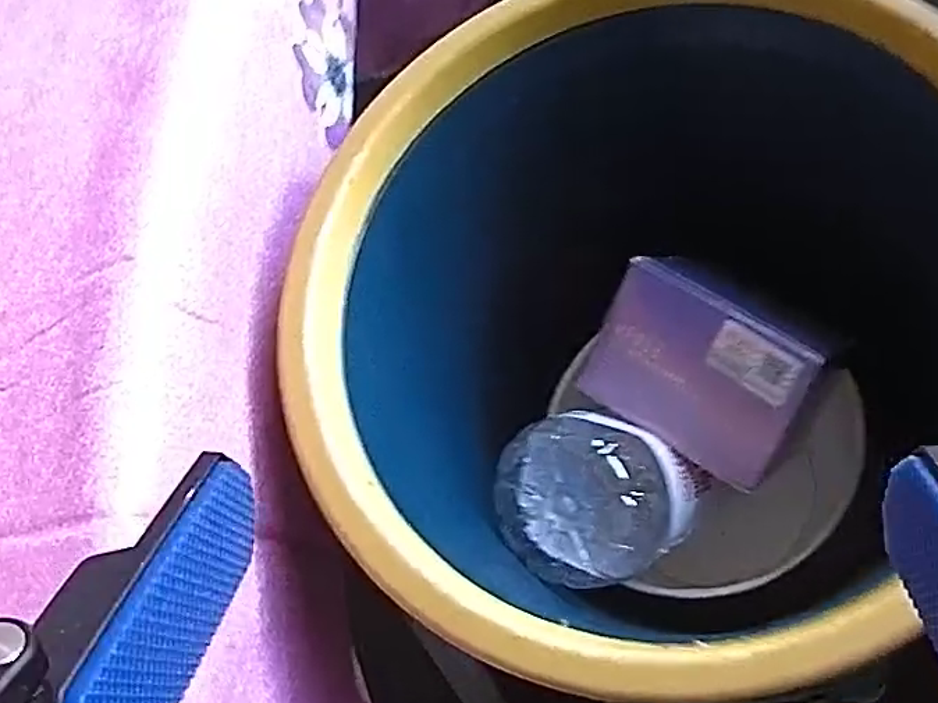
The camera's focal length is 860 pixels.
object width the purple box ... 77 mm
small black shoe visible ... False
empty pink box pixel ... Not in view
